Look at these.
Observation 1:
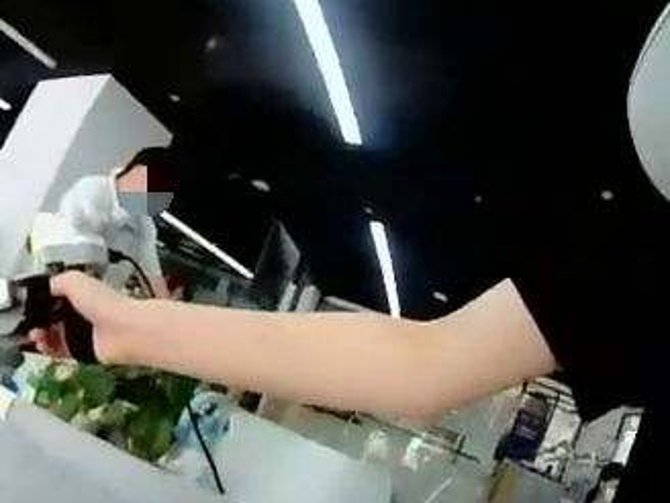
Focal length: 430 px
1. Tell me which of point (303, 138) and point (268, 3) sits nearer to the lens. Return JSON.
{"result": "point (268, 3)"}
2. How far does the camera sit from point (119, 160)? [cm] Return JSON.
{"result_cm": 327}
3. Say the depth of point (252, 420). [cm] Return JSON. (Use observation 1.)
{"result_cm": 164}
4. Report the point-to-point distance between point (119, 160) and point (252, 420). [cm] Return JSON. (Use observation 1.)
{"result_cm": 264}
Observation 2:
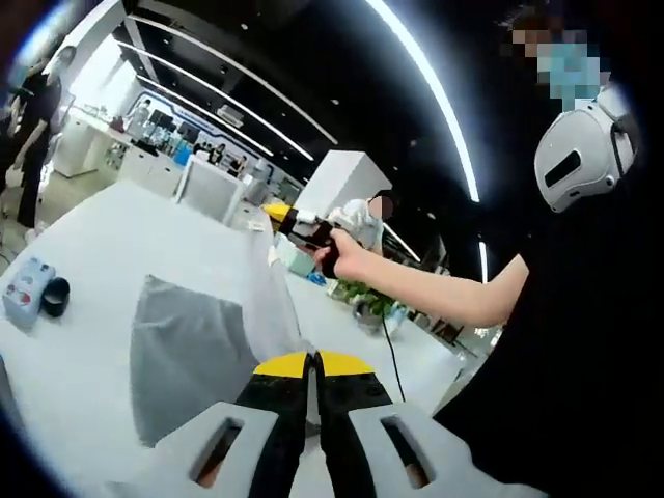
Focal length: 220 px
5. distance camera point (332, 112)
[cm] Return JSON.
{"result_cm": 304}
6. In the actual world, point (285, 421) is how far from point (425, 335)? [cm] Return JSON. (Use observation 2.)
{"result_cm": 184}
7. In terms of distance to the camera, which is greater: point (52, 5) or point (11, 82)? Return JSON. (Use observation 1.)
{"result": "point (11, 82)"}
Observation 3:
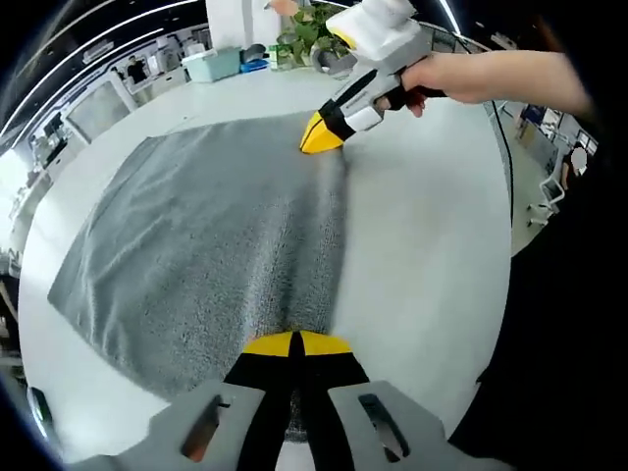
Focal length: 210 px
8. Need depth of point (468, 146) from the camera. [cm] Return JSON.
{"result_cm": 26}
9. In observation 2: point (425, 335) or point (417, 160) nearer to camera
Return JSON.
{"result": "point (425, 335)"}
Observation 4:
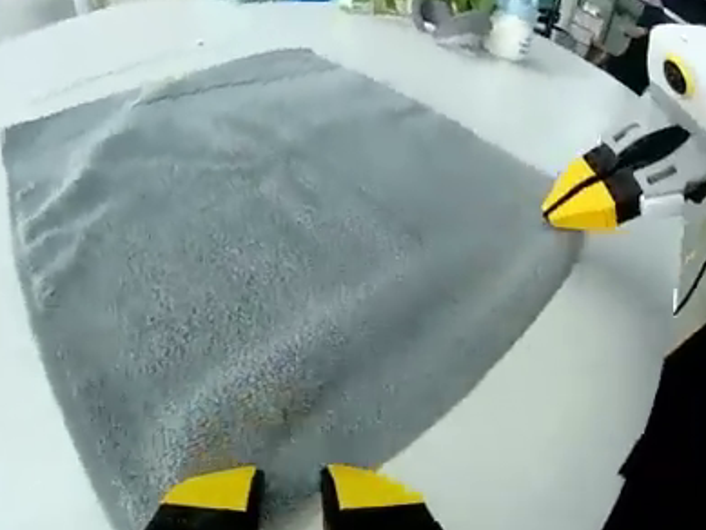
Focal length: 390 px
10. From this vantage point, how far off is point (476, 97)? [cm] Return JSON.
{"result_cm": 41}
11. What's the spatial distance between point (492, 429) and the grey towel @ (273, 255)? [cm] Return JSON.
{"result_cm": 13}
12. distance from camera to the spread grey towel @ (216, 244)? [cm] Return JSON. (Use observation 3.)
{"result_cm": 15}
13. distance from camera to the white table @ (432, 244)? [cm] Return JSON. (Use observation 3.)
{"result_cm": 15}
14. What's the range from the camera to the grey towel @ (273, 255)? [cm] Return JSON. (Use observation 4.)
{"result_cm": 18}
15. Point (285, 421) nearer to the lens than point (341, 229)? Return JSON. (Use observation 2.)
{"result": true}
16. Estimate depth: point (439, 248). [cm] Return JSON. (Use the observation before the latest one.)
{"result_cm": 15}
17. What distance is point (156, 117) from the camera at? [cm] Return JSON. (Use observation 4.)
{"result_cm": 26}
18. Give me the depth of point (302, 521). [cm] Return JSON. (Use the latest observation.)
{"result_cm": 11}
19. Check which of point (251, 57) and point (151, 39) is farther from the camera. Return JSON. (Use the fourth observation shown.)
{"result": "point (151, 39)"}
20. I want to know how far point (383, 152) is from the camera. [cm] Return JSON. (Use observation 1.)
{"result_cm": 327}
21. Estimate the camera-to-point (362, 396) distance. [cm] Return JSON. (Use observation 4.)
{"result_cm": 14}
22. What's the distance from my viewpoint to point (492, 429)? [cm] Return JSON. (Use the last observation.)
{"result_cm": 15}
